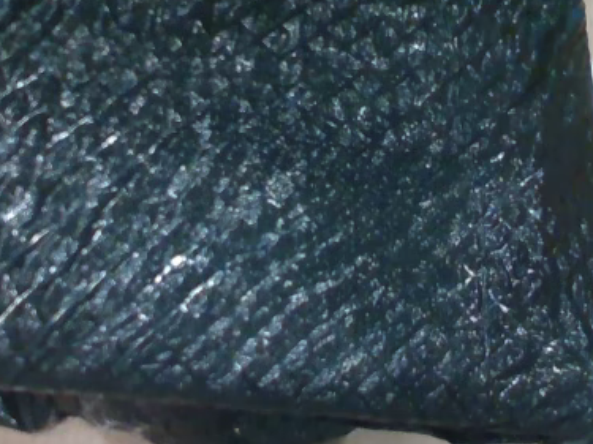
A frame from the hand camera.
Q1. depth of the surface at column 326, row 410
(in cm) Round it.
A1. It's roughly 23 cm from the lens.

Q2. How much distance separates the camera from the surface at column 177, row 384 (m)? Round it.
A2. I'd estimate 0.22 m.

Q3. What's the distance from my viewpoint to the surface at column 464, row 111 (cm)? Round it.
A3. Depth: 27 cm.

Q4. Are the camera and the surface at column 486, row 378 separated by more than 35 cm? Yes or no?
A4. no

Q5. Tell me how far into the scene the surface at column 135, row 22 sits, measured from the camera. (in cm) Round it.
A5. Depth: 26 cm.

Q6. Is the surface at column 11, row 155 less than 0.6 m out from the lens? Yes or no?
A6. yes

